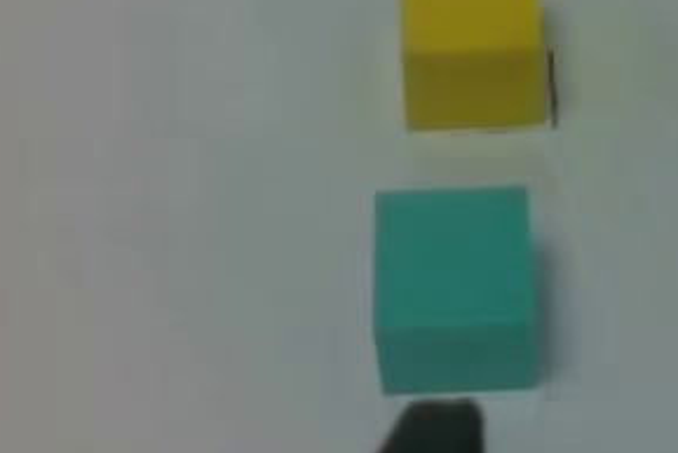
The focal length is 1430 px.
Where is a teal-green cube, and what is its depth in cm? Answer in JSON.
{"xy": [453, 294], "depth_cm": 35.6}
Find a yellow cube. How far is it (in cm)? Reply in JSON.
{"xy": [475, 19], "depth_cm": 40.9}
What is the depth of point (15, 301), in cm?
38.8
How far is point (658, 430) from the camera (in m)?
0.374
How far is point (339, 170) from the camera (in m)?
0.419
